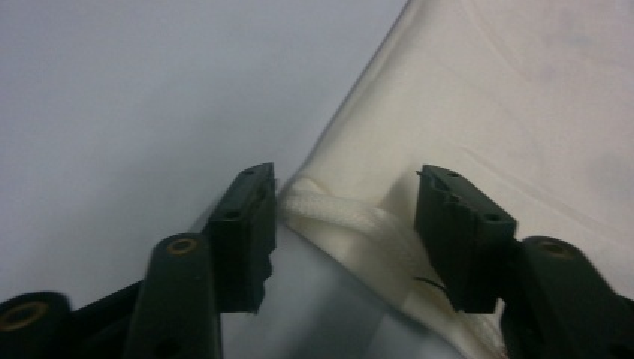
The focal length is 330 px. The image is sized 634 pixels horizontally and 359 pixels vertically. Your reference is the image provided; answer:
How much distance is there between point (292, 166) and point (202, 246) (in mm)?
55

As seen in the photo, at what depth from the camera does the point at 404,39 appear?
14.3 cm

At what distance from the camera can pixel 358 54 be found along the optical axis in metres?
0.14

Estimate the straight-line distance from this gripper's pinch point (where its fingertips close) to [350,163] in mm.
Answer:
14

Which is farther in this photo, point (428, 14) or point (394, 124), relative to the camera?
point (428, 14)

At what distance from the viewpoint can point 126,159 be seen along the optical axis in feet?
0.36

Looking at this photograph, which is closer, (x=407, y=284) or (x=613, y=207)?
(x=407, y=284)

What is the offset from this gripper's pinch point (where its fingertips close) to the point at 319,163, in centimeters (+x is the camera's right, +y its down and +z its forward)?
(-0.9, -1.3, 0.3)

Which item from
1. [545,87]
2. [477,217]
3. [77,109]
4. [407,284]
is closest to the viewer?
[477,217]

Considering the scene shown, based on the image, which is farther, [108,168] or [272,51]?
[272,51]

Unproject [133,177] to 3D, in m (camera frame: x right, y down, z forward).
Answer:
(-0.061, -0.001, 0.108)

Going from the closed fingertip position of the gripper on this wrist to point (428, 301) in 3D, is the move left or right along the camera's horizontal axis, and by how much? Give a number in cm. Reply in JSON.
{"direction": "right", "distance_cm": 2.1}

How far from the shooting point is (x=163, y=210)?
0.346ft

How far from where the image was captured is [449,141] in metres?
0.13

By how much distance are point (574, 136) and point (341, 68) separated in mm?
101

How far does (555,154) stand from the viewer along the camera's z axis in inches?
5.10

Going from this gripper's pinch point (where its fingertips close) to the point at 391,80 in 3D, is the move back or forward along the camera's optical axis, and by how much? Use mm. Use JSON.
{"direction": "forward", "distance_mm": 20}

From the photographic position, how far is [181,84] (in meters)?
0.12

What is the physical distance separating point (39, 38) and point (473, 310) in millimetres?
172

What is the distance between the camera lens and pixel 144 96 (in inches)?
4.70

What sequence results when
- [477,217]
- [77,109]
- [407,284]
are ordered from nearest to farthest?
[477,217]
[407,284]
[77,109]

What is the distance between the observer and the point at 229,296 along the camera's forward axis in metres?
0.07

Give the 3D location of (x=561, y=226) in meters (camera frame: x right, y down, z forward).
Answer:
(0.089, 0.017, 0.118)

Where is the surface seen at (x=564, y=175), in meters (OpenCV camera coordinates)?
(0.097, -0.002, 0.126)

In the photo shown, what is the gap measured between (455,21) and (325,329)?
145mm

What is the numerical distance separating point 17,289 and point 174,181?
52 mm

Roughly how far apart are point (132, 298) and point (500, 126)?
0.452 ft
